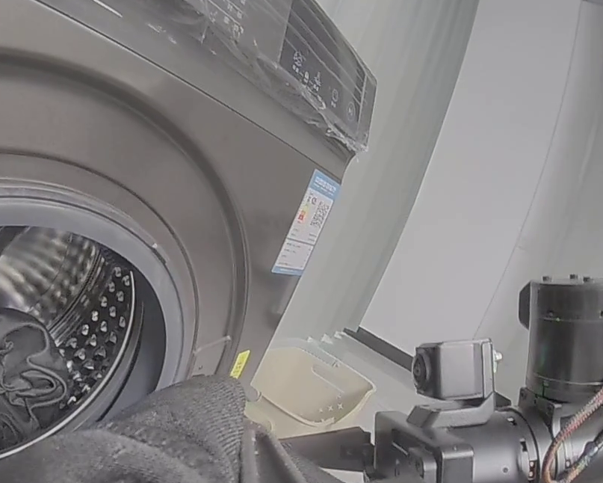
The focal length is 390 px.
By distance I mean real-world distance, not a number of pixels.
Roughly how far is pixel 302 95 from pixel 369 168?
155.5cm

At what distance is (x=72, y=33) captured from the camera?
15.3 centimetres

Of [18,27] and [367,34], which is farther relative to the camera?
[367,34]

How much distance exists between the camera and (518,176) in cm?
232.7

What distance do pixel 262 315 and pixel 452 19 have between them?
2400 mm

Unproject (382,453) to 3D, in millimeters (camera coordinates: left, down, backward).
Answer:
(-49, 118, -206)

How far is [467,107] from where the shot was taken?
2.459 meters

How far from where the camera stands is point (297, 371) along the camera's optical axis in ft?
3.423

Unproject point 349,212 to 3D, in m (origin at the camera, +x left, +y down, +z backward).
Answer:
(-0.221, -0.131, -1.808)

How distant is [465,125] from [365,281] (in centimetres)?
120.7

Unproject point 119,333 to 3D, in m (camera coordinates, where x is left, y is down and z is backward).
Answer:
(0.191, 0.102, -0.379)

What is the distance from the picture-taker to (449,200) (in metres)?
2.470

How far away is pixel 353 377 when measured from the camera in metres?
0.983

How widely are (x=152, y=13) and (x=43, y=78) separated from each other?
7.0 centimetres

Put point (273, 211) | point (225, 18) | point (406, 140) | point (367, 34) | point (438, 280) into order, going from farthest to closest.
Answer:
1. point (438, 280)
2. point (406, 140)
3. point (367, 34)
4. point (273, 211)
5. point (225, 18)

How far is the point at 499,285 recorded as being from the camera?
2.364m

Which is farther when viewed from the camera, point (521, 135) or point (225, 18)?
point (521, 135)

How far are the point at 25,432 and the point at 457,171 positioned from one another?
8.463 ft

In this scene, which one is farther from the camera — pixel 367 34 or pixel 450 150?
pixel 450 150

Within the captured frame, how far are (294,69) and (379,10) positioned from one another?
139.0 centimetres

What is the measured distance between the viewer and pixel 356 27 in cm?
130.3

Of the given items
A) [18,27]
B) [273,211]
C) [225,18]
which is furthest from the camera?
[273,211]

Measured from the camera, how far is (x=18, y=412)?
1.196ft
